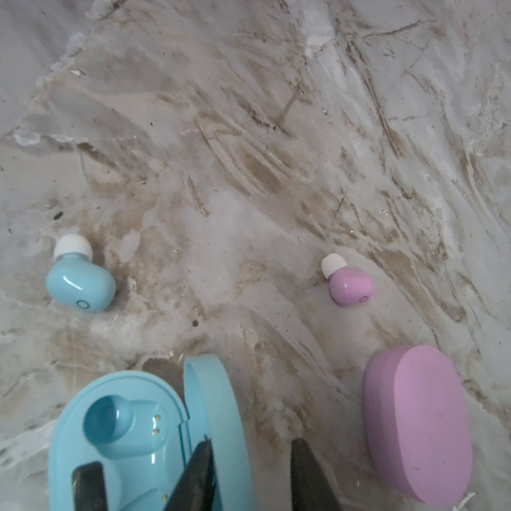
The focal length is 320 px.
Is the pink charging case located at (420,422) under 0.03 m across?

Nope.

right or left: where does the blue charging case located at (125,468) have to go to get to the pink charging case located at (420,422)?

Right.

